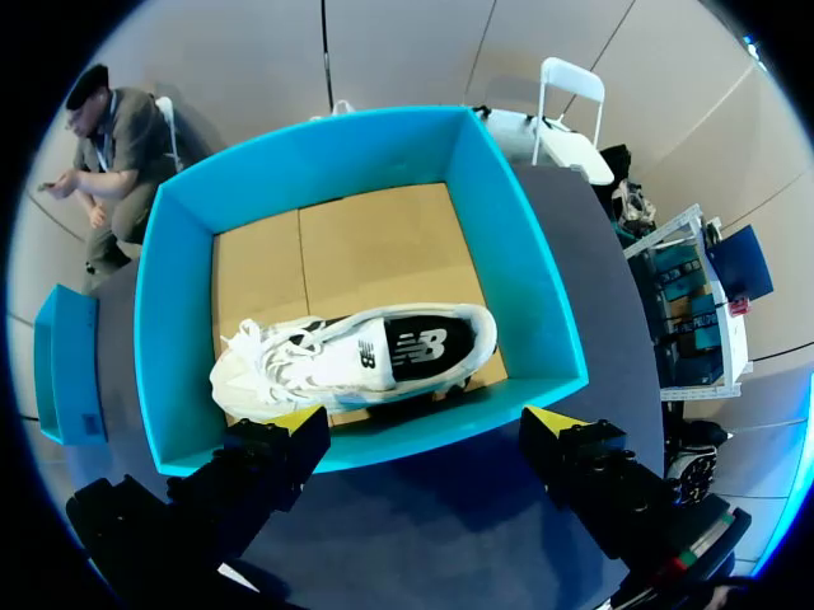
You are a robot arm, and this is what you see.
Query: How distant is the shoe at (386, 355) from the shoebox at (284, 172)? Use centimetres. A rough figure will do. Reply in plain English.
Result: Somewhere around 24 cm.
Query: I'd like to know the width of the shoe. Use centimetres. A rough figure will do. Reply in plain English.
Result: Maybe 7 cm.
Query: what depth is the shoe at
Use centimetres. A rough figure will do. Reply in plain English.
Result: About 19 cm from the camera.
